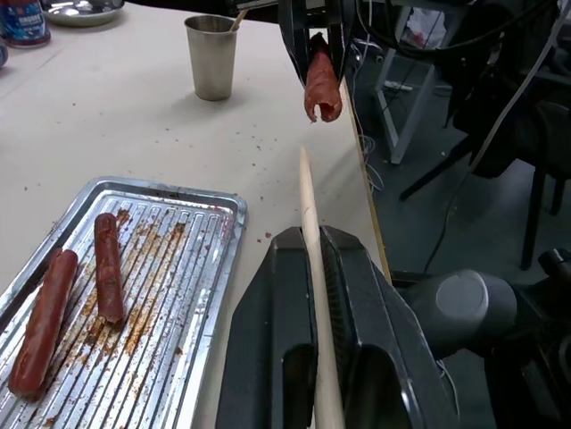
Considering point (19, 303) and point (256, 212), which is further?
point (256, 212)

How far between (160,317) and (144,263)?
0.151 feet

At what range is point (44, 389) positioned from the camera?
0.619ft

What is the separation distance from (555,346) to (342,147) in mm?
279

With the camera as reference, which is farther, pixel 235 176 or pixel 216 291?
pixel 235 176

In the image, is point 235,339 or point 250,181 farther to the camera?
point 250,181

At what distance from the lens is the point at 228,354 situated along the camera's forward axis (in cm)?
6.0

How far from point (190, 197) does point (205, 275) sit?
0.084 meters

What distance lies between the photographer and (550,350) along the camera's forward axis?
0.309 metres

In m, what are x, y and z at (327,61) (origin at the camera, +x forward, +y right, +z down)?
(0.197, 0.025, -0.087)

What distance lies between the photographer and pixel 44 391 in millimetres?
188

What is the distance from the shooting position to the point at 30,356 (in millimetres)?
188

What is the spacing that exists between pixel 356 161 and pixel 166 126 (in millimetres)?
212

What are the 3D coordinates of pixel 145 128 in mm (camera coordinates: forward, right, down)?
(376, -147, -94)

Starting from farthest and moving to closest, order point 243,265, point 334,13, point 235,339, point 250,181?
point 250,181 → point 243,265 → point 334,13 → point 235,339

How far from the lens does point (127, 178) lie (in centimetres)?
30.8

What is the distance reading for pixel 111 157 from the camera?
333mm

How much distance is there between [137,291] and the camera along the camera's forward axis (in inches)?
9.26

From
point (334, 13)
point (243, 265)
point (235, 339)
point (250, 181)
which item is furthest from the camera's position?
point (250, 181)

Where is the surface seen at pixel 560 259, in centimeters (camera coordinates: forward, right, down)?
(50.6, 40.6, 6.4)

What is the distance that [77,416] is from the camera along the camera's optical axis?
0.593ft

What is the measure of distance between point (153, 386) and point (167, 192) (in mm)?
159
